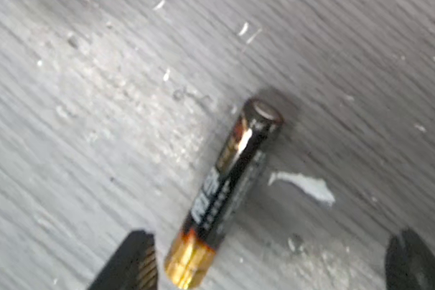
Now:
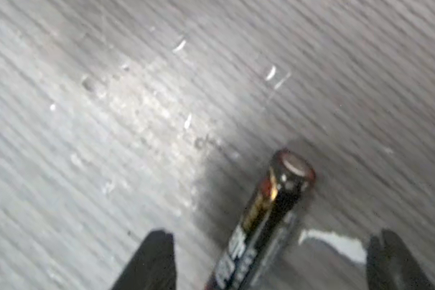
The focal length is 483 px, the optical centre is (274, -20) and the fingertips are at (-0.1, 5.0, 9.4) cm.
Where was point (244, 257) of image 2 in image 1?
[218, 193]
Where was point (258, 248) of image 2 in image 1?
[231, 185]
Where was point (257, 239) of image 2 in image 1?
[229, 177]
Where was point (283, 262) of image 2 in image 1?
[253, 200]
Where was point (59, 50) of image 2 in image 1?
[46, 9]
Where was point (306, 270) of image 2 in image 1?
[275, 209]
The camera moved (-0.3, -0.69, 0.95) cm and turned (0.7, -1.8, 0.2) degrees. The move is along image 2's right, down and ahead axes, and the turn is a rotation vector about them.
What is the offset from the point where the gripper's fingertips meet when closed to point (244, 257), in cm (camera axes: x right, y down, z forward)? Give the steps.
In image 1: (218, 193)
Lens distortion: small
With the camera's turn undone = (218, 193) rotated by (-0.7, 1.8, -0.2) degrees = (234, 200)
Parallax in y = 200 - 257 = -57 px
Pixels from centre = 200 - (-20) = 220 px
Depth = (focal length * move down - pixels from centre * move ahead) / parallax = (483 * (-0.69) - 220 * 0.95) / (-57) = (-333.27 - 209) / (-57) = -542.27 / (-57) = 9.5 cm
Right of the camera ~ -0.6 cm
Down from the camera ~ 5.1 cm
From the fingertips = (right, down, depth) - fingertips = (-0.6, 5.1, 9.5) - (-0.1, 5.0, 9.4) = (-0.5, 0.1, 0.1) cm
Between the fingers? yes
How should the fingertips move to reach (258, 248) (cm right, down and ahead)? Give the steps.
In image 1: (231, 185)
Lens distortion: small
With the camera's turn undone = (231, 185) rotated by (-0.7, 1.8, -0.2) degrees = (247, 192)
Parallax in y = 192 - 248 = -56 px
Pixels from centre = 192 - (-20) = 212 px
Depth = (focal length * move down - pixels from centre * move ahead) / parallax = (483 * (-0.69) - 212 * 0.95) / (-56) = (-333.27 - 201.4) / (-56) = -534.67 / (-56) = 9.5 cm
Right of the camera ~ -0.3 cm
Down from the camera ~ 5.0 cm
From the fingertips = (right, down, depth) - fingertips = (-0.3, 5.0, 9.5) - (-0.1, 5.0, 9.4) = (-0.2, 0.0, 0.1) cm
Between the fingers? yes
